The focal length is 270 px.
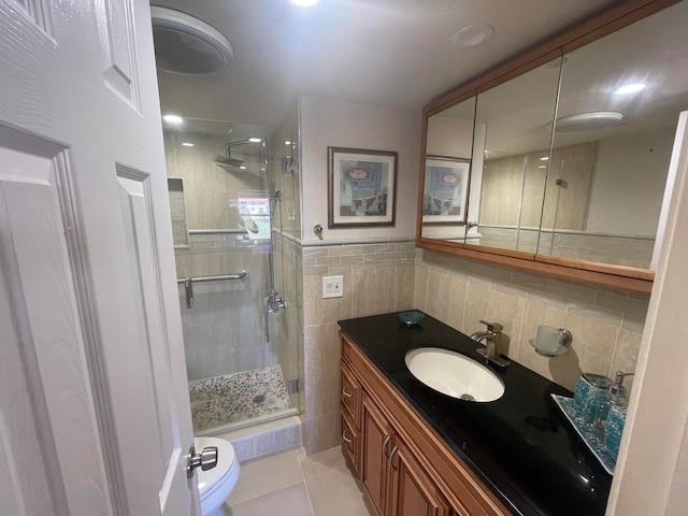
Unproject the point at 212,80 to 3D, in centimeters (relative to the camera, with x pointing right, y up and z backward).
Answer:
(-60, 82, -124)

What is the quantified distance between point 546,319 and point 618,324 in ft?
0.72

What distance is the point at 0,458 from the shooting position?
0.22m

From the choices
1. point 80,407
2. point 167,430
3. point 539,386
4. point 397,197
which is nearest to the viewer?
point 80,407

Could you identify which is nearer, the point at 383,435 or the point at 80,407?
the point at 80,407

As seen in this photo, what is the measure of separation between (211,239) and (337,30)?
183cm

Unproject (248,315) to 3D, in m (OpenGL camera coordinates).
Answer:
(-0.87, -0.53, -2.48)

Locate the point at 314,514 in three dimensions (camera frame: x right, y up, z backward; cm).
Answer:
(-15, -134, -142)

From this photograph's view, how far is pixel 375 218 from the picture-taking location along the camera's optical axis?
5.40 feet

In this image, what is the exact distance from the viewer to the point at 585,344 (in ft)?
3.14

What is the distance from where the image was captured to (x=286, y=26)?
0.88m

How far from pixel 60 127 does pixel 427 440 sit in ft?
3.69

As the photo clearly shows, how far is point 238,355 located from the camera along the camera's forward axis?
8.20 feet

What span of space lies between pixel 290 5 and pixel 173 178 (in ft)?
5.57

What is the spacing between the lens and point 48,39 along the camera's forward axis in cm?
28

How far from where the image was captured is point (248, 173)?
223 centimetres

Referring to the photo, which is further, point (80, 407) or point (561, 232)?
point (561, 232)

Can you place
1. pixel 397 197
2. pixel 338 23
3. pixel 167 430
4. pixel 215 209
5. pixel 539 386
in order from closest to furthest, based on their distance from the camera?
pixel 167 430 → pixel 338 23 → pixel 539 386 → pixel 397 197 → pixel 215 209

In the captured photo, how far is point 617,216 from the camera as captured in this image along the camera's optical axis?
81cm

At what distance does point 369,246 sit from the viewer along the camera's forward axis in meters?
1.67

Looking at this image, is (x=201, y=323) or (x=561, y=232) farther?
(x=201, y=323)

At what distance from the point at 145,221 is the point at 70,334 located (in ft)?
0.97

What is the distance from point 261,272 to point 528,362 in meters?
2.02
